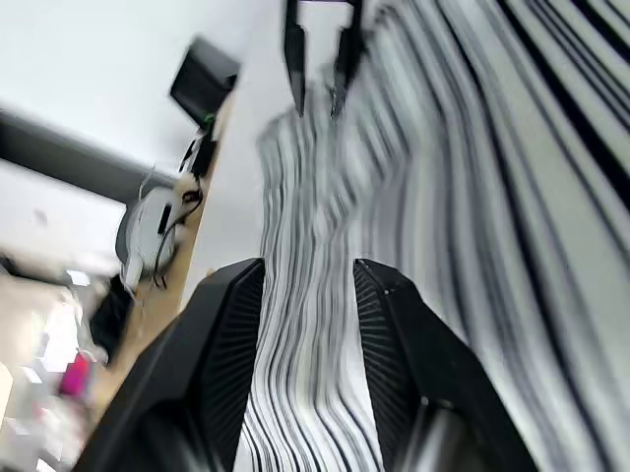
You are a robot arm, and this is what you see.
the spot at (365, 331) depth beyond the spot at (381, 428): 20 mm
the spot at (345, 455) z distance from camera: 140 mm
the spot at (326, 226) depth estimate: 202 mm
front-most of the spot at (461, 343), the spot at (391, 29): the spot at (461, 343)
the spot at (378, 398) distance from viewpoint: 72 mm
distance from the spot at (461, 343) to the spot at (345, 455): 112 mm
